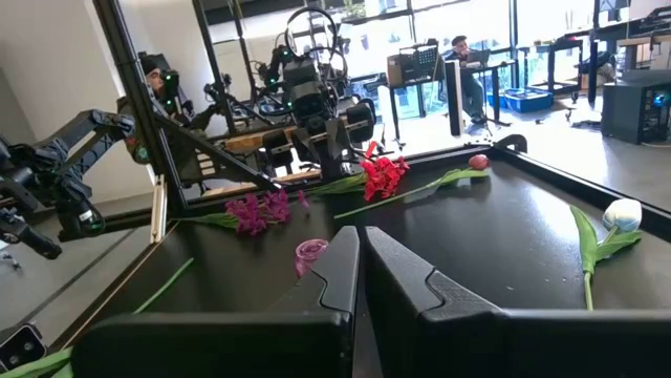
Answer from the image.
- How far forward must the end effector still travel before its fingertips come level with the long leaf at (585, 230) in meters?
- In the pointing direction, the distance still to close between the jaws and the long leaf at (585, 230) is 0.254 m.
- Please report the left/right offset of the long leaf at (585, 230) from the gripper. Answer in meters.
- The lateral offset of the long leaf at (585, 230) from the gripper fingertips is 0.280 m right.
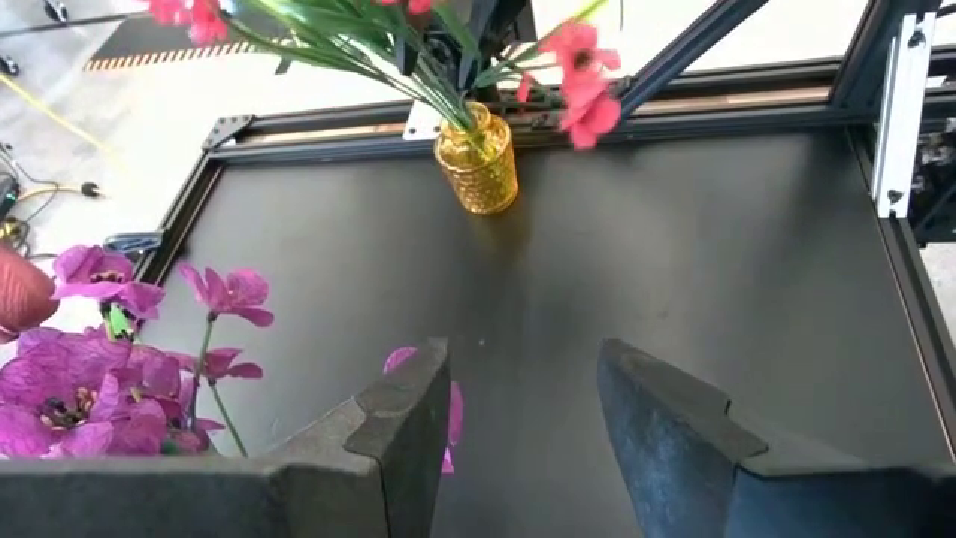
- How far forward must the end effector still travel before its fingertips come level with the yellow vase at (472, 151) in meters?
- In the pointing direction, the distance still to close between the jaws and the yellow vase at (472, 151) is 0.357 m.
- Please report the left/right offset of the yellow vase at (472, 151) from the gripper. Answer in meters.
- The lateral offset of the yellow vase at (472, 151) from the gripper fingertips is 0.020 m left.
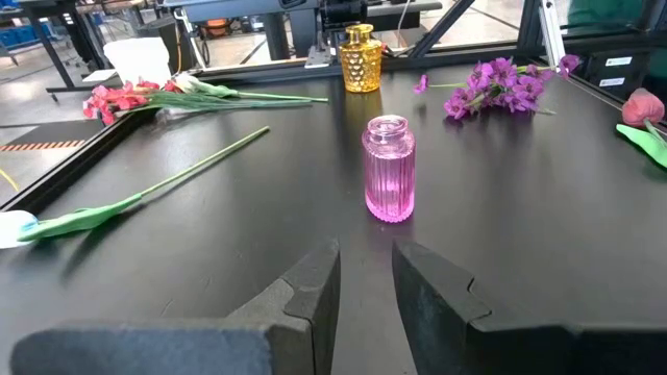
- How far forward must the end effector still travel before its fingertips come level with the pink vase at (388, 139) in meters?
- In the pointing direction, the distance still to close between the jaws and the pink vase at (388, 139) is 0.176 m.
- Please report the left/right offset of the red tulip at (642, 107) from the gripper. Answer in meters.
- The lateral offset of the red tulip at (642, 107) from the gripper fingertips is 0.337 m right.
